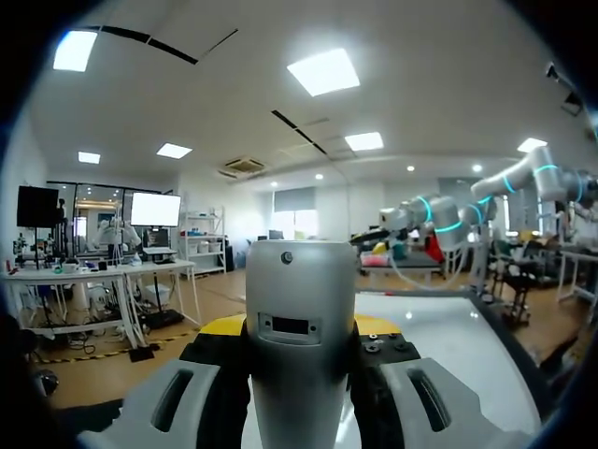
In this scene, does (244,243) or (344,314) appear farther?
(244,243)

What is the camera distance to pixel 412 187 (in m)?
4.330

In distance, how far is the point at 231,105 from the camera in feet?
6.605

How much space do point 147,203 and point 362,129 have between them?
10.181 feet

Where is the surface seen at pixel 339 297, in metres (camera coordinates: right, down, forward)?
(0.014, 0.027, 0.076)

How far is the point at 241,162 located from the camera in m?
4.017

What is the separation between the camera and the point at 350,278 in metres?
0.082

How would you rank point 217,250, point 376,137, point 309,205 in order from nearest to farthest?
point 376,137, point 217,250, point 309,205

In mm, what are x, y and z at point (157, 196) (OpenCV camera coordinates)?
(-1605, -379, 1718)

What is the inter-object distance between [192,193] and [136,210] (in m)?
3.156

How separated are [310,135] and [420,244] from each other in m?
3.298

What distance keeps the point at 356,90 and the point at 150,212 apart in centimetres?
268.6

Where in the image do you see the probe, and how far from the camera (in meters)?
(300, 281), 0.074 meters

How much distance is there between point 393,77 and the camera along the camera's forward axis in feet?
4.845

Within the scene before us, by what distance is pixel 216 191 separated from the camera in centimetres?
498.1

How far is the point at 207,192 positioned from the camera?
4764 mm

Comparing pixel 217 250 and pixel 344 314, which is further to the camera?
pixel 217 250

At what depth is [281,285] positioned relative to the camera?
2.97 inches
